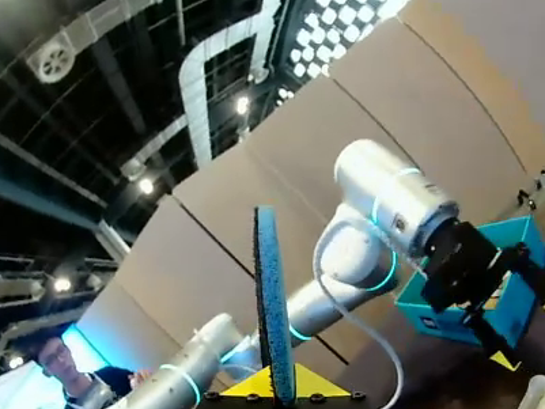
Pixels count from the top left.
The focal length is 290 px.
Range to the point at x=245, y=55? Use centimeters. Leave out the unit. 600.7
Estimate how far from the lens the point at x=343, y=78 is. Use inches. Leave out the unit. 77.6
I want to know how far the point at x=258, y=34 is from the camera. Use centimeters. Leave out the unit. 530.0
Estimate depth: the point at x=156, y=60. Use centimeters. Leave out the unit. 476.7
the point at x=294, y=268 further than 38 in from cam yes
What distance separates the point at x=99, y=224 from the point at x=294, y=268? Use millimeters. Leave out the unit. 5865
